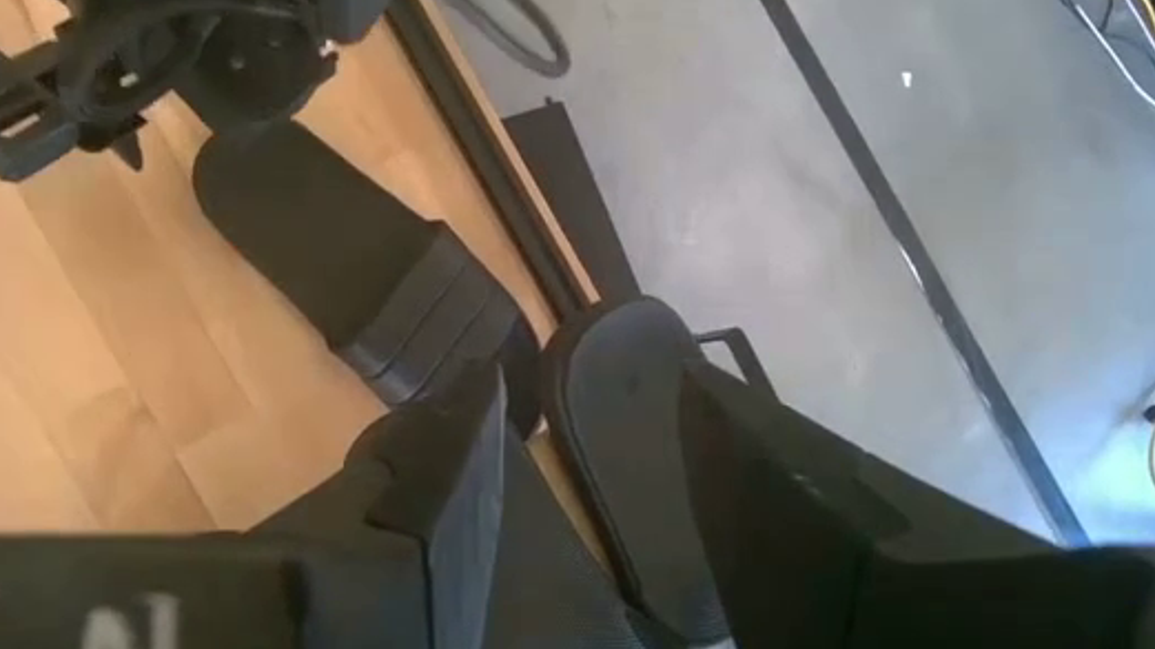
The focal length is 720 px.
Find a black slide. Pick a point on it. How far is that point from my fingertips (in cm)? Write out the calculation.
Where the fingertips would meet: at (587, 409), depth: about 10.9 cm
Black slide: at (411, 311), depth: about 41.2 cm
Forward = object depth - fingertip depth = 41.2 - 10.9 = 30.3 cm
Right of the fingertips: about -7.1 cm
Down from the fingertips: about -0.4 cm
Distance = sqrt(forward^2 + right^2 + down^2) = sqrt(30.3^2 + (-7.1)^2 + (-0.4)^2) = 31.1 cm
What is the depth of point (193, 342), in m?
0.414
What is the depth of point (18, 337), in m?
0.383
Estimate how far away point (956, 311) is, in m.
1.797
